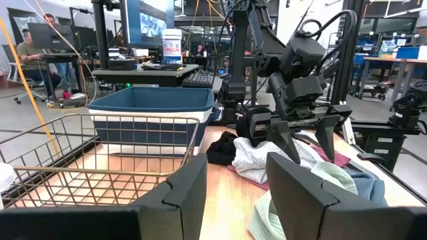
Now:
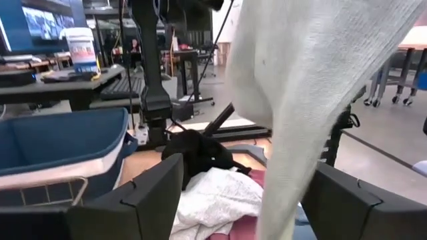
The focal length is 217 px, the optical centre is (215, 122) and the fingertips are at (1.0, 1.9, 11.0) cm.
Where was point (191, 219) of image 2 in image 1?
[261, 162]
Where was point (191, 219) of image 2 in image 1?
[262, 162]
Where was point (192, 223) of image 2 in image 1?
[261, 165]
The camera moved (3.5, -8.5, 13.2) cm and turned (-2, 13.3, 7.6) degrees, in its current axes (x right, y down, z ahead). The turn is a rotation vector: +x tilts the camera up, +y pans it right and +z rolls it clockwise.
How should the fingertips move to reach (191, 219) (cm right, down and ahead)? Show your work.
Match in image 1: (261, 162)
Lens distortion: small
Corrected for the turn = (261, 162) rotated by (2, -13.3, -7.6) degrees = (214, 150)
Parallax in y = 150 - 219 = -69 px
Pixels from centre = 150 - 122 = 28 px
Depth = (focal length * move down - pixels from centre * move ahead) / parallax = (217 * (-8.5) - 28 * 13.2) / (-69) = (-1844.5 - 369.6) / (-69) = -2214.1 / (-69) = 32.1 cm
Right of the camera ~ -3.6 cm
Down from the camera ~ 14.5 cm
From the fingertips = (right, down, depth) - fingertips = (-3.6, 14.5, 32.1) - (1.0, 1.9, 11.0) = (-4.6, 12.6, 21.1) cm
Is that point where the fingertips would close? no
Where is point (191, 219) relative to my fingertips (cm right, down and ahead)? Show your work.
Match in image 1: (262, 162)
Lens distortion: small
Corrected for the turn = (262, 162) rotated by (2, -13.3, -7.6) degrees = (215, 150)
Parallax in y = 150 - 219 = -69 px
Pixels from centre = 150 - 122 = 28 px
Depth = (focal length * move down - pixels from centre * move ahead) / parallax = (217 * (-8.5) - 28 * 13.2) / (-69) = (-1844.5 - 369.6) / (-69) = -2214.1 / (-69) = 32.1 cm
Right of the camera = (x - centre x) * depth / focal length = (191 - 215) * 32.1 / 217 = -3.6 cm
Down from the camera = (y - centre y) * depth / focal length = (219 - 122) * 32.1 / 217 = 14.3 cm
From the fingertips = (right, down, depth) - fingertips = (-3.6, 14.3, 32.1) - (1.0, 1.9, 11.0) = (-4.6, 12.4, 21.1) cm
Is that point where the fingertips would close? no
